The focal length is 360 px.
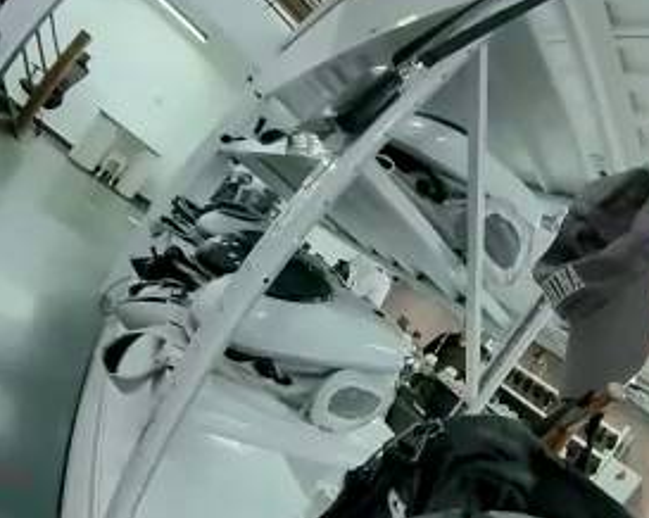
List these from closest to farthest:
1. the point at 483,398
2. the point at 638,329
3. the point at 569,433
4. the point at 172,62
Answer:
the point at 638,329
the point at 569,433
the point at 483,398
the point at 172,62

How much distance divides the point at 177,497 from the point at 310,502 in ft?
1.073

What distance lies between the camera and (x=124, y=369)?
22.39 inches

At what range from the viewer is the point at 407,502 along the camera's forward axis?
144 millimetres

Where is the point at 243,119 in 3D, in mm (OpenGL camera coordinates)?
(-493, 811, -2215)

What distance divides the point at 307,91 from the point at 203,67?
3.819 metres

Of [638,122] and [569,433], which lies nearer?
[569,433]

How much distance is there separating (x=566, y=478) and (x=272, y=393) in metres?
0.517

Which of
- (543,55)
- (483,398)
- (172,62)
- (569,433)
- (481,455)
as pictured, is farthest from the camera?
(172,62)

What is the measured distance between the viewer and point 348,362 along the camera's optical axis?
0.645m

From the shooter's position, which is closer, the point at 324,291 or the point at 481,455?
the point at 481,455

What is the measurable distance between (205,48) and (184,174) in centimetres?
336.8

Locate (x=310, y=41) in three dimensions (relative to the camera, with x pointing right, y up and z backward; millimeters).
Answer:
(-160, 1388, -2301)

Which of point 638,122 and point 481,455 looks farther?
point 638,122

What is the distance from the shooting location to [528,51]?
23.14 inches

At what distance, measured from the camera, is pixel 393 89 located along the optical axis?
444mm

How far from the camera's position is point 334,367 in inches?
25.10

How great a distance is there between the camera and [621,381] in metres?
0.210

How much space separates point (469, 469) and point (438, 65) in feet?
1.595

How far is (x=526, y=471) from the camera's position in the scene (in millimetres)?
171

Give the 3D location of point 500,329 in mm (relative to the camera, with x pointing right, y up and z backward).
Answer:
(409, -158, -765)

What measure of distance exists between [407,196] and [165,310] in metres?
0.516

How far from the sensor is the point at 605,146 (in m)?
0.658
